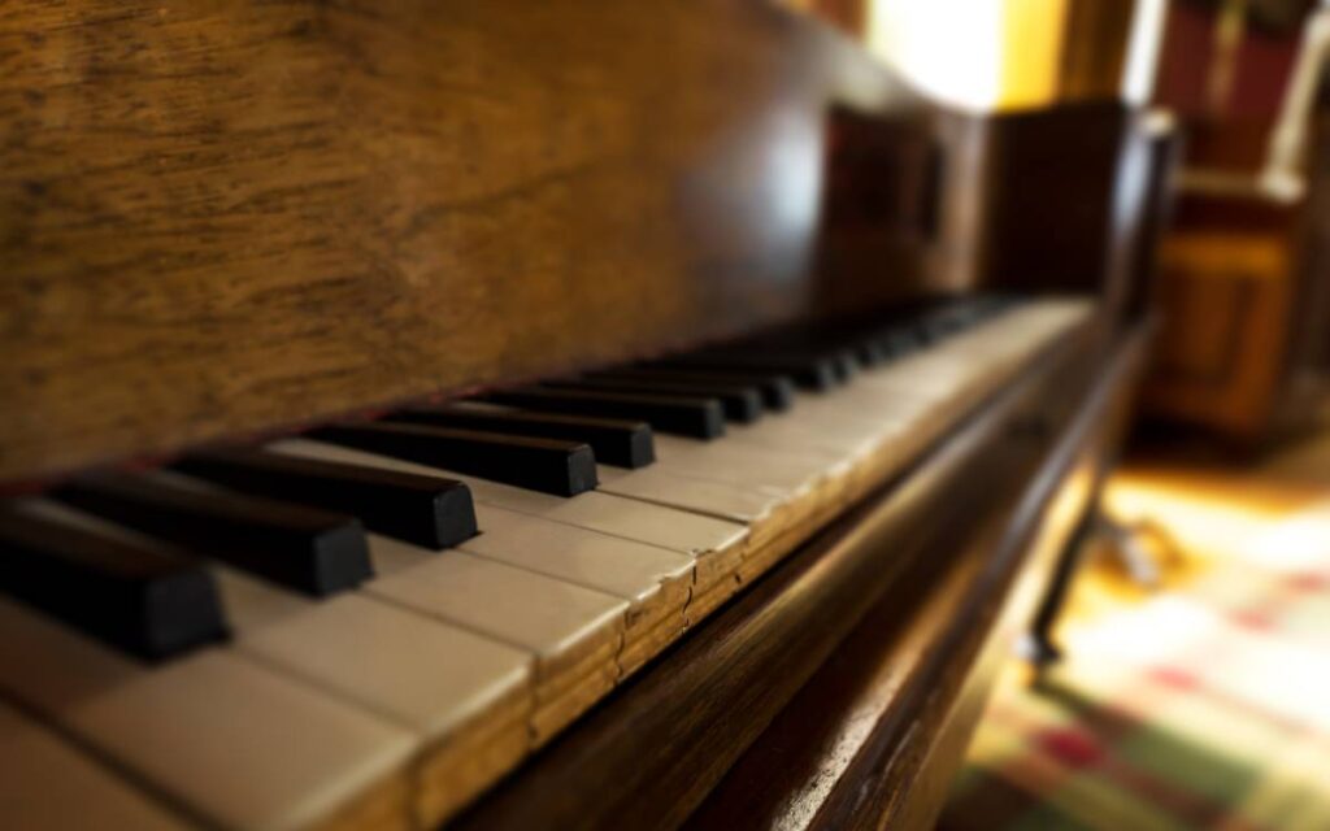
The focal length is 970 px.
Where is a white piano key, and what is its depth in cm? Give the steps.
Pixel: (585, 510)
Opposite edges: (273, 443), (739, 547)
Apparent size = sqrt((739 - 273)^2 + (547 - 443)^2) = 477 px
True size: about 13.5 cm
Distance = focal length * true size / apparent size = 970 * 13.5 / 477 = 27.5 cm
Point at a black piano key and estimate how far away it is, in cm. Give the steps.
Pixel: (234, 530)
Opposite edges: (56, 490), (370, 566)
Apparent size = sqrt((370 - 56)^2 + (566 - 490)^2) = 323 px
True size: about 7.7 cm
Distance = focal length * true size / apparent size = 970 * 7.7 / 323 = 23.1 cm
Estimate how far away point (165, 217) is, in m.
0.311
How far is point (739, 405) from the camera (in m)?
0.401
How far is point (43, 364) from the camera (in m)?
0.283
